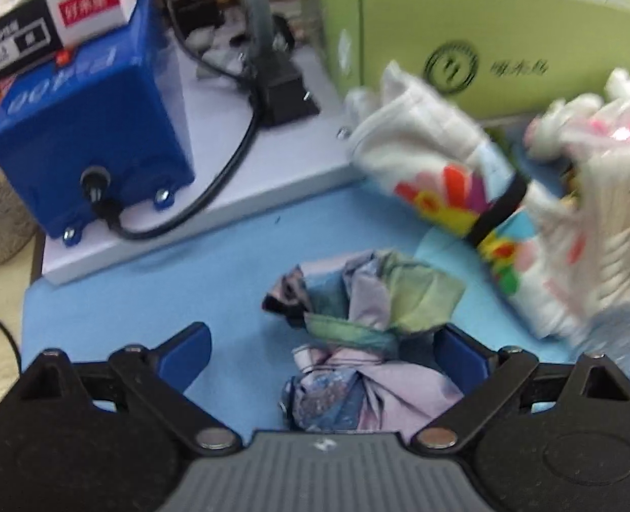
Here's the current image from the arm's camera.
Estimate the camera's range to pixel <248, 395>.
15.0 centimeters
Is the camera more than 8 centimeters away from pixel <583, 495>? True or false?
false
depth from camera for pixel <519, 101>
19.9 centimeters
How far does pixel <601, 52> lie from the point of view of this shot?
17.1 centimeters
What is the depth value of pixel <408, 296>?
13.3 centimeters
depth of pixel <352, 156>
17.7 centimeters
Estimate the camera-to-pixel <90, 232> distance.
18.5 centimeters
